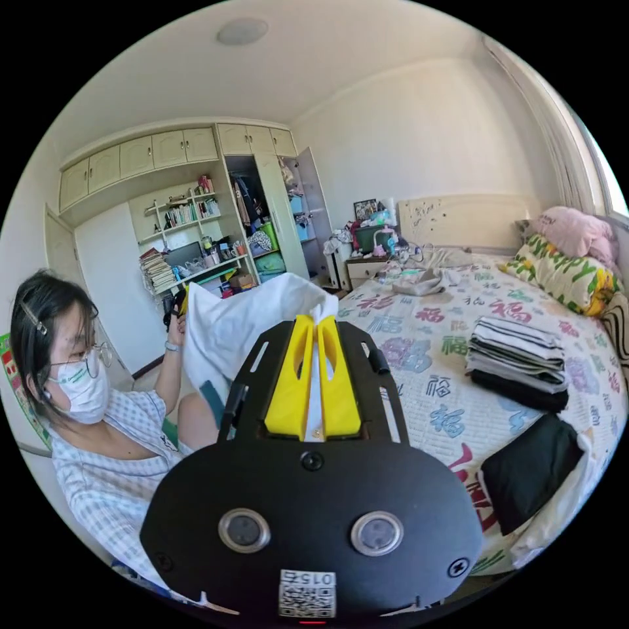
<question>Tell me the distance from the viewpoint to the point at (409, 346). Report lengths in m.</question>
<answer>0.50 metres</answer>
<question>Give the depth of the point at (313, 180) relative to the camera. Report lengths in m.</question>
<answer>2.05 metres</answer>
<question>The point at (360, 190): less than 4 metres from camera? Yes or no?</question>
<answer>yes</answer>
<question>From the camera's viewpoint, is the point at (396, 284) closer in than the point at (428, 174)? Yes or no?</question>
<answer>yes</answer>
